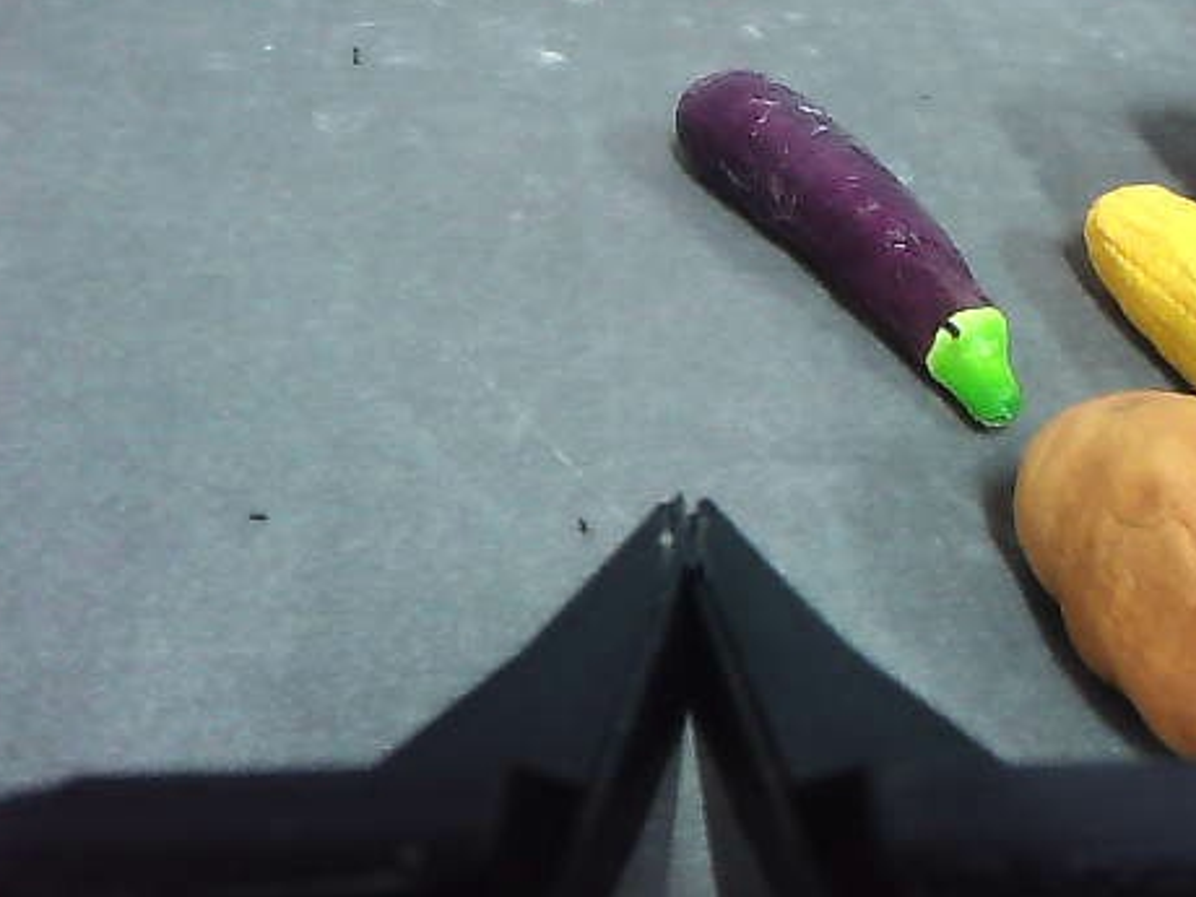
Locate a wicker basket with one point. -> This photo doesn't show any wicker basket.
Estimate the eggplant's real width, not how big it looks in the image. Round it. Answer in a sentence. -> The span of the eggplant from edge to edge is 0.04 m.
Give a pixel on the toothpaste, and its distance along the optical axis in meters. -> The camera can't see the toothpaste from here.
